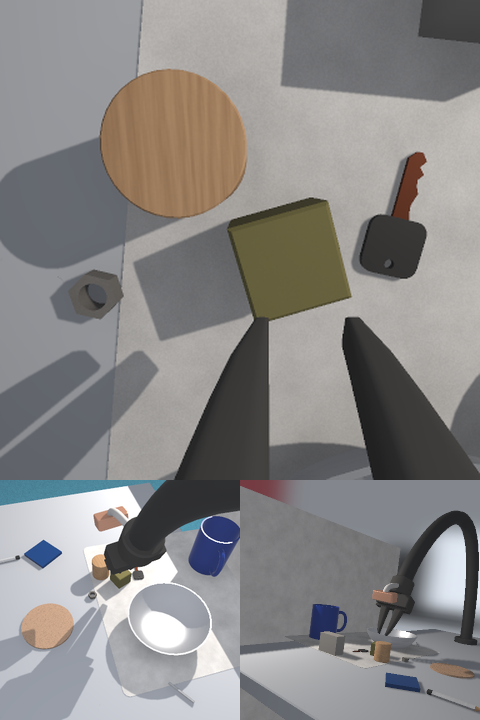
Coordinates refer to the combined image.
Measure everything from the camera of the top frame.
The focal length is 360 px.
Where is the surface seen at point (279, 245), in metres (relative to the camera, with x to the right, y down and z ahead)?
(0.013, 0.002, 0.113)

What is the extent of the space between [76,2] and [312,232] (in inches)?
4.67

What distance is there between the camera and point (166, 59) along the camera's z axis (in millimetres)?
137

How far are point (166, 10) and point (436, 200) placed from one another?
0.127 metres

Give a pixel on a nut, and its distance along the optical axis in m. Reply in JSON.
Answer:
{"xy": [85, 299], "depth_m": 0.147}

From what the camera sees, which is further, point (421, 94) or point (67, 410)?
point (67, 410)

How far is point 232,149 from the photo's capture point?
3.84 inches

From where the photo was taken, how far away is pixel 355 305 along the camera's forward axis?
150 mm

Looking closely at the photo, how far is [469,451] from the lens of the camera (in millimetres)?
159

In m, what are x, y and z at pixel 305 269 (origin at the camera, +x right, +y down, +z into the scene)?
(0.021, 0.009, 0.114)

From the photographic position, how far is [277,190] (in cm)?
14.3

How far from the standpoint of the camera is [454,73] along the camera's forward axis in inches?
5.31

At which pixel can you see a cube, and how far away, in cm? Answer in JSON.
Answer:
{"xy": [289, 259], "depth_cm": 11.3}

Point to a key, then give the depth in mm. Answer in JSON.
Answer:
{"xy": [397, 230], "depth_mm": 141}

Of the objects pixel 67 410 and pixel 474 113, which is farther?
pixel 67 410

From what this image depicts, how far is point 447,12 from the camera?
0.113m

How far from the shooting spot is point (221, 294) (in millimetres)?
150

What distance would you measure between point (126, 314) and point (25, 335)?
42mm

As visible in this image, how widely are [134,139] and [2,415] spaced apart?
0.138 m

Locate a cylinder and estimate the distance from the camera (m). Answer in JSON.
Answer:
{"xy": [173, 144], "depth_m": 0.098}
